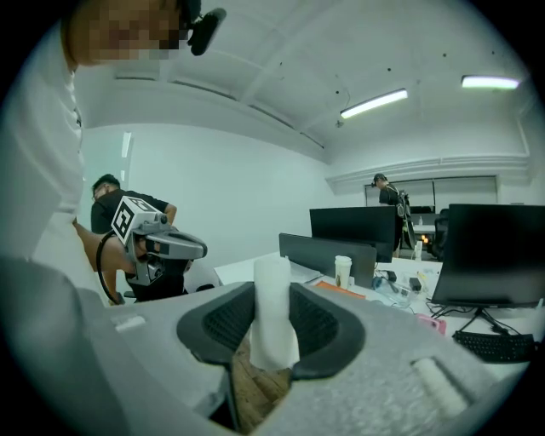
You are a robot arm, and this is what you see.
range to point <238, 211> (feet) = 6
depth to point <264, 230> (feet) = 7
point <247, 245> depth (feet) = 6
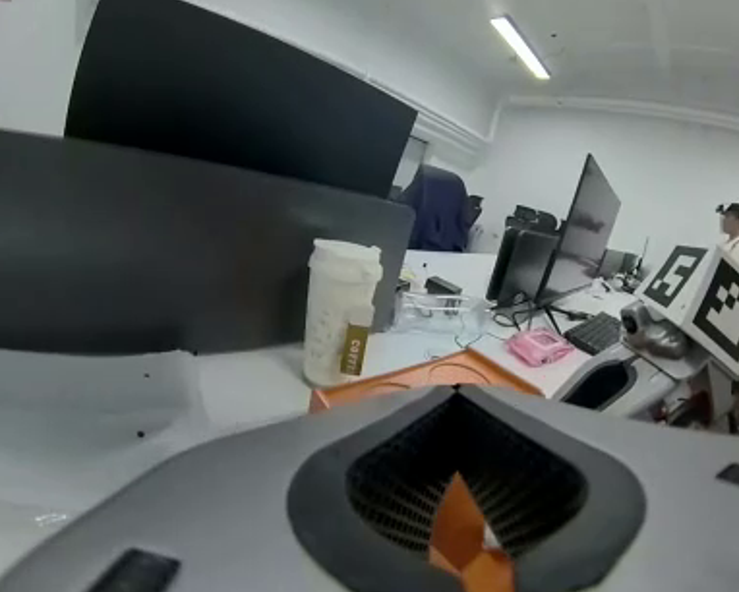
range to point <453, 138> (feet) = 12
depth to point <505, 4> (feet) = 6
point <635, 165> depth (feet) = 8
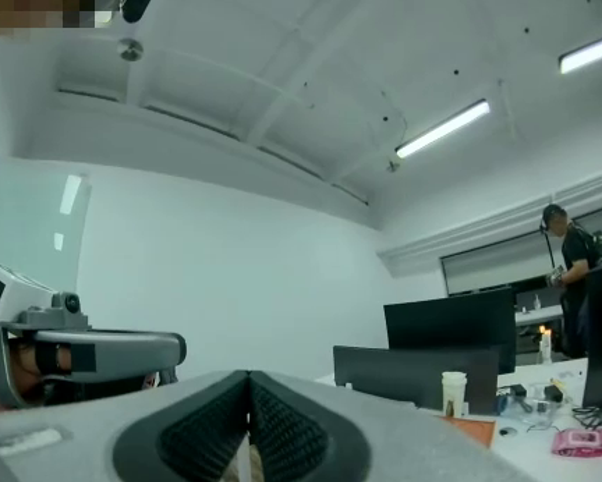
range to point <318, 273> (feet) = 8
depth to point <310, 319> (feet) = 7
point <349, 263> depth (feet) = 10
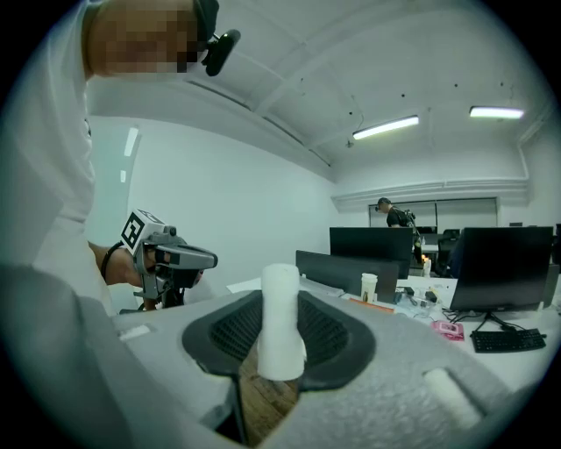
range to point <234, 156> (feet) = 6
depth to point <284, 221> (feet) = 8
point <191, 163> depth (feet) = 4
